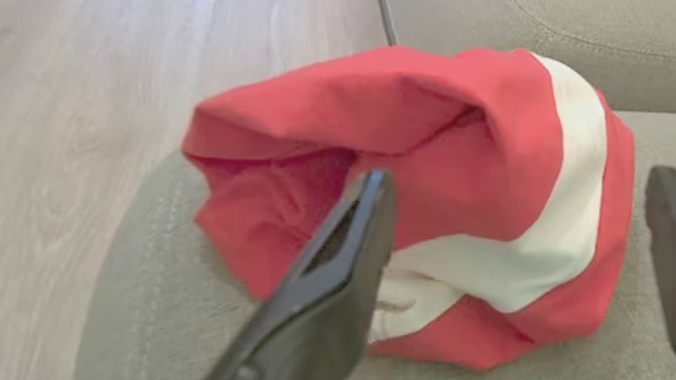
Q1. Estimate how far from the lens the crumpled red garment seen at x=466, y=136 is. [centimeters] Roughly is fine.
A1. 21 cm

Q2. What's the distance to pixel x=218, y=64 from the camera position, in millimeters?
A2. 1035 mm

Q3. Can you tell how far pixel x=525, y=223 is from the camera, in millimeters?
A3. 204 mm

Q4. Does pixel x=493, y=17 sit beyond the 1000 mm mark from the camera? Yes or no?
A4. no

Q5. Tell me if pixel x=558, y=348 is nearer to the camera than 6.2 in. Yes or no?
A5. no

